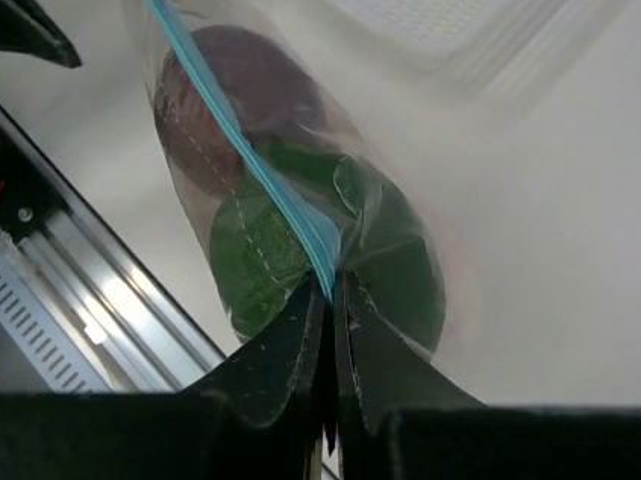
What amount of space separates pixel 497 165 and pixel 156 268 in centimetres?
33.6

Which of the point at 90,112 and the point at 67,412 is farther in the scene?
the point at 90,112

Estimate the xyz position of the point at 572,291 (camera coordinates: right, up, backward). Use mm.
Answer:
(220, -45, -512)

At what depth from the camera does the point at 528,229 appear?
53.1cm

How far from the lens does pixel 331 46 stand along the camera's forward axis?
1.994ft

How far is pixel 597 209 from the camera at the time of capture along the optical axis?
52.6 cm

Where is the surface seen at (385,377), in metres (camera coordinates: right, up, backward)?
(0.009, -0.019, -0.082)

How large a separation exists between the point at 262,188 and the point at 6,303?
512 mm

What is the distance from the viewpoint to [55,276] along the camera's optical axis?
0.580m

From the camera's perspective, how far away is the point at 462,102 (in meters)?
0.571

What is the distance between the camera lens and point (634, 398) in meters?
0.484

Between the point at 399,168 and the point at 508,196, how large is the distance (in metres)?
0.105

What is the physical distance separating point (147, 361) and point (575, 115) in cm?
45.9

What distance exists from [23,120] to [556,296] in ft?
1.855

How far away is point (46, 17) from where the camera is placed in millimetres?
227

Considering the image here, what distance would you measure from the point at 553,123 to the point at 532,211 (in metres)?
0.092

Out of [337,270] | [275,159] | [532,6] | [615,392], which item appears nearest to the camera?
[337,270]

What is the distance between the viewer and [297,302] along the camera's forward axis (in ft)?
0.385

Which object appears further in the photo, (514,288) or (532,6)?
(532,6)

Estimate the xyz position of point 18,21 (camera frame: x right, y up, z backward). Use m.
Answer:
(-0.118, 0.085, -0.230)

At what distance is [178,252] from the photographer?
1.876 ft

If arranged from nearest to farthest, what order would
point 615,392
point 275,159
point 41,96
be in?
point 275,159, point 615,392, point 41,96

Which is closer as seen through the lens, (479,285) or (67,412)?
(67,412)
